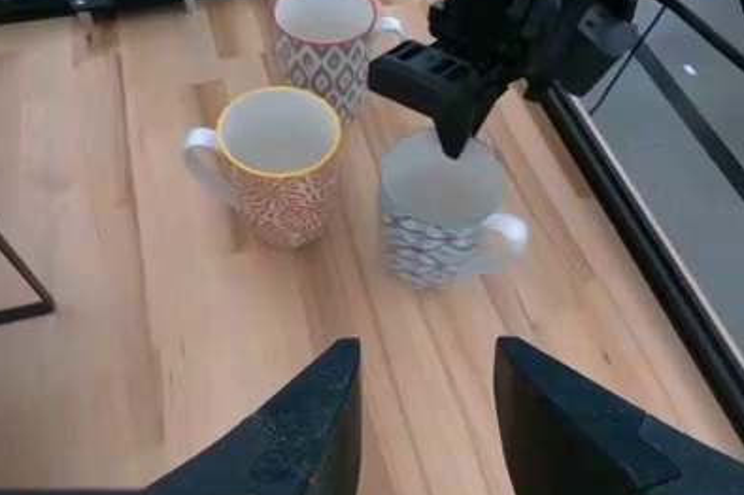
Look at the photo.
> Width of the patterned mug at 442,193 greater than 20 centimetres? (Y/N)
N
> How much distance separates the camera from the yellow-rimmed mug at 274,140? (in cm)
Depth: 45.2 centimetres.
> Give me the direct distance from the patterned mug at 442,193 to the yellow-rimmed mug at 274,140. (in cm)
13.5 centimetres or so.
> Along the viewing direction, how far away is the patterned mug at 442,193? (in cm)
It's 40.4 centimetres away.
